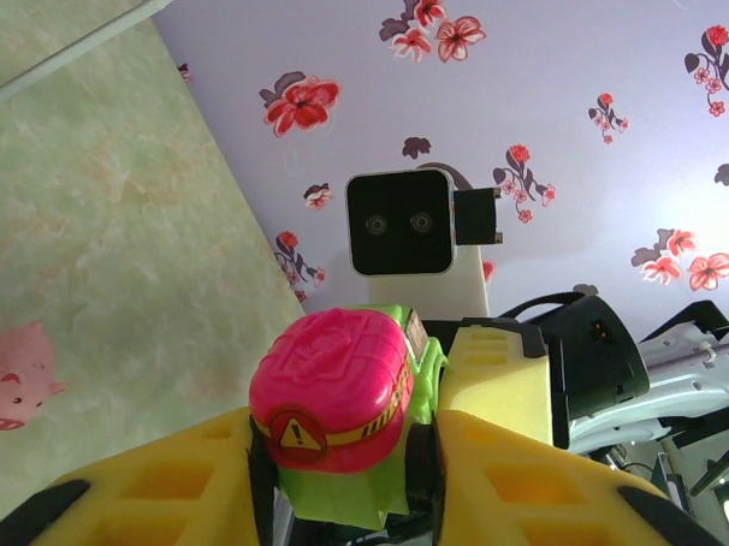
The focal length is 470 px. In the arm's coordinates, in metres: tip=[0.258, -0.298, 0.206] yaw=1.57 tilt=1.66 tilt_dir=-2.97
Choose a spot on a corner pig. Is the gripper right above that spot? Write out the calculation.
Corner pig: pixel (11, 389)
Where the gripper would land: left of the image
Offset right in the image ≈ -0.015 m, after correcting for the viewing angle (in raw pixels, the point is right of the landing spot)
Offset up in the image ≈ 0.100 m
Image right, in the arm's axes = (cos(yaw), sin(yaw)) = (cos(1.57), sin(1.57)) = (0.001, 1.000)
Image up, in the arm's axes = (-sin(yaw), cos(yaw)) = (-1.000, 0.001)
Move = offset right × image right + offset up × image up = -0.015 × (0.001, 1.000) + 0.100 × (-1.000, 0.001) = (-0.100, -0.015) m
New position = tip + move = (0.258, -0.298) + (-0.100, -0.015) = (0.158, -0.313) m
Length of the move = √((-0.100)² + (-0.015)²) = 0.101 m
Lined up (within 0.02 m)? 0.101 ≥ 0.02, so no
